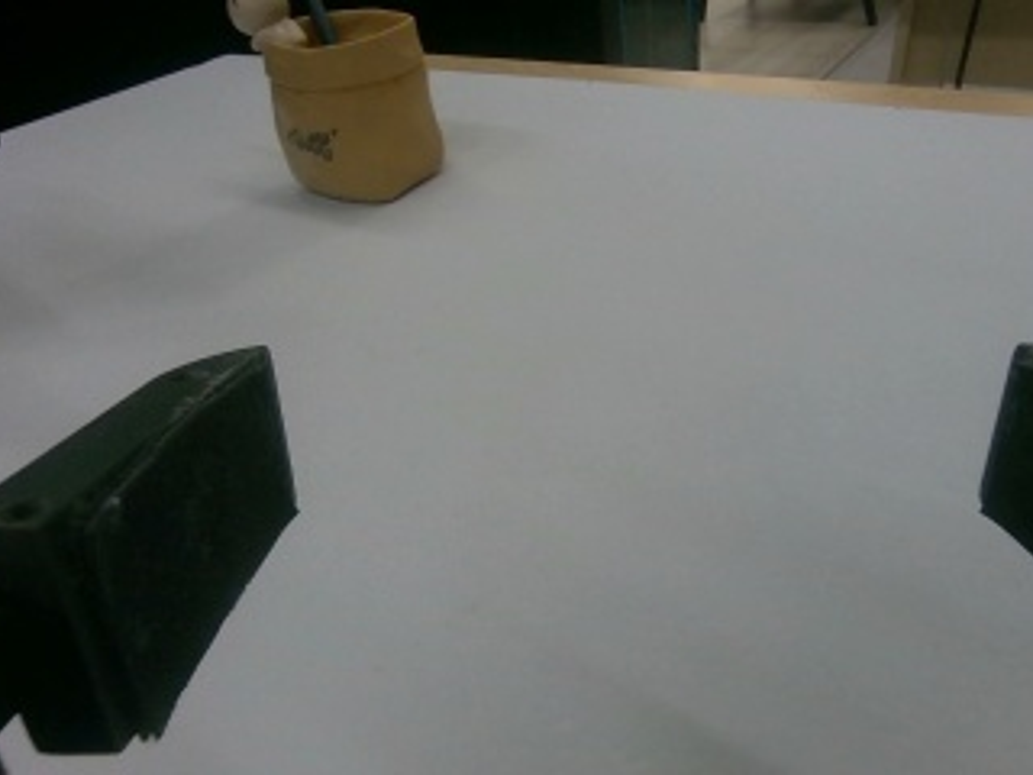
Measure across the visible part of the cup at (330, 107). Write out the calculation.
Physical span ~ 7.7 cm
Endpoints: (276, 118), (428, 88)
Span in pixels = sqrt((428 - 276)**2 + (118 - 88)**2) = 155 px
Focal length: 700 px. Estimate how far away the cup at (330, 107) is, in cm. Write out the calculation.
Depth = focal length * physical span / span in pixels = 700 * 7.7 / 155 = 34.8 cm
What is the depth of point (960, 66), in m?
1.333
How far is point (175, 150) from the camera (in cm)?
46.3
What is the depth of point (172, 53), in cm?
122.3
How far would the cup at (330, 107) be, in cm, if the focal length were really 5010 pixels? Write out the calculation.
Depth = focal length * physical span / span in pixels = 5010 * 7.7 / 155 = 248.9 cm
